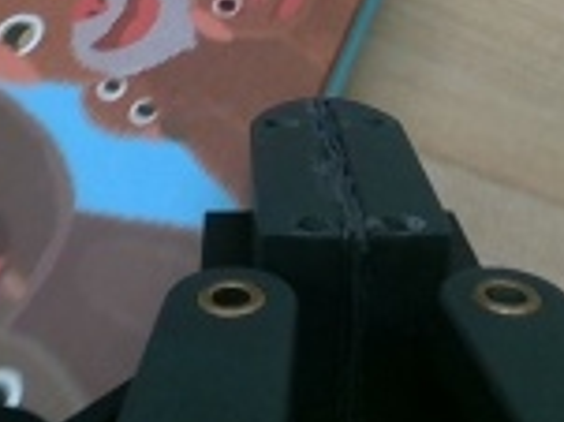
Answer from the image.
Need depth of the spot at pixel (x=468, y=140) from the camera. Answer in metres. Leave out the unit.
0.133

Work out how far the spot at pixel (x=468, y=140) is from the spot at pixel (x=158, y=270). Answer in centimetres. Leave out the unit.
5.9

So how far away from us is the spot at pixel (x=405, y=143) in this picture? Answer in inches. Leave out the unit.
3.6

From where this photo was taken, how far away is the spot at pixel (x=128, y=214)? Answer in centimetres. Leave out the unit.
10.6

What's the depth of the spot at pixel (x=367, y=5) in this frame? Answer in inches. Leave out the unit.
4.9

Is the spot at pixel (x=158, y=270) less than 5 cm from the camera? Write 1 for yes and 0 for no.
0

